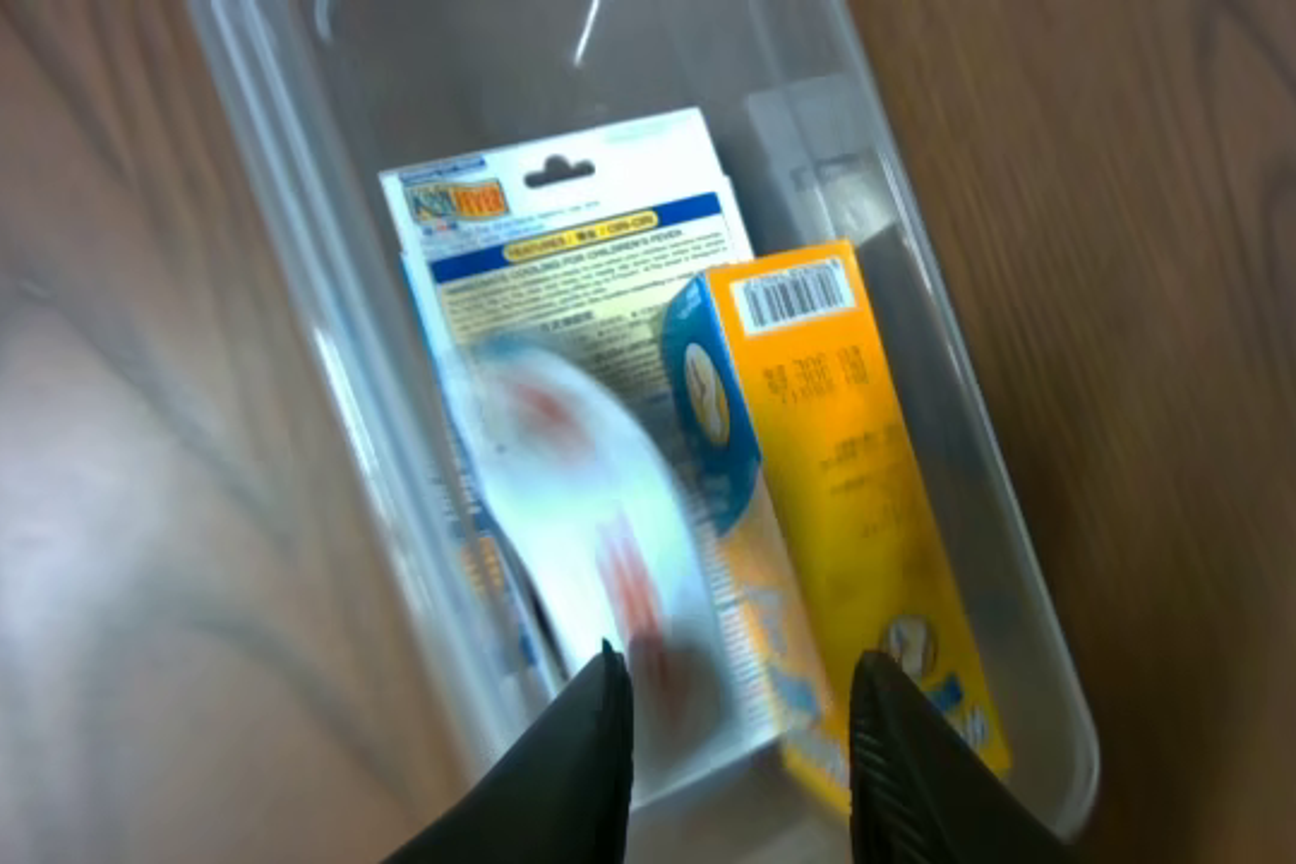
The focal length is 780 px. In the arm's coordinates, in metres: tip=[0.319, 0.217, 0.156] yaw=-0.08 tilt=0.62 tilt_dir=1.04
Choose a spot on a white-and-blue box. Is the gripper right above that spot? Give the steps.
White-and-blue box: pixel (558, 241)
Spot straight below the gripper: (592, 596)
Gap right in the image ≈ -0.016 m
Gap up in the image ≈ 0.105 m
Image right, in the arm's axes = (cos(yaw), sin(yaw)) = (cos(-0.08), sin(-0.08)) = (0.997, -0.080)
Image up, in the arm's axes = (-sin(yaw), cos(yaw)) = (0.080, 0.997)
Move = gap right × image right + gap up × image up = -0.016 × (0.997, -0.080) + 0.105 × (0.080, 0.997) = (-0.008, 0.106) m
New position = tip + move = (0.319, 0.217) + (-0.008, 0.106) = (0.311, 0.323) m
Length of the move = √((-0.008)² + 0.106²) = 0.106 m
Lined up (within 0.02 m)? 0.106 ≥ 0.02, so no
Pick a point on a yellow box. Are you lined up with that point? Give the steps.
Yellow box: pixel (848, 457)
Spot straight below the gripper: (592, 596)
Gap right in the image ≈ 0.049 m
Gap up in the image ≈ 0.039 m
Image right, in the arm's axes = (cos(yaw), sin(yaw)) = (cos(-0.08), sin(-0.08)) = (0.997, -0.080)
Image up, in the arm's axes = (-sin(yaw), cos(yaw)) = (0.080, 0.997)
Move = gap right × image right + gap up × image up = 0.049 × (0.997, -0.080) + 0.039 × (0.080, 0.997) = (0.052, 0.035) m
New position = tip + move = (0.319, 0.217) + (0.052, 0.035) = (0.371, 0.252) m
Length of the move = √(0.052² + 0.035²) = 0.063 m
Lined up (within 0.02 m)? 0.063 ≥ 0.02, so no
